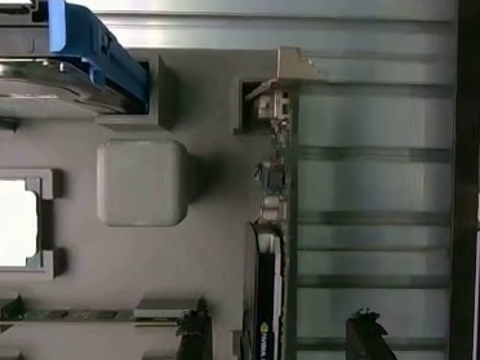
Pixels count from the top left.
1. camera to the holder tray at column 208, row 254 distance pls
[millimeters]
309 mm
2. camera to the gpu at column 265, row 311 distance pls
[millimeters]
234 mm
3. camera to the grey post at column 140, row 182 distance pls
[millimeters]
166 mm
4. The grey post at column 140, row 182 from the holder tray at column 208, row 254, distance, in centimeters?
15.0 cm
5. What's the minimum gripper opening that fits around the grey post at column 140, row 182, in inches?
1.2 in
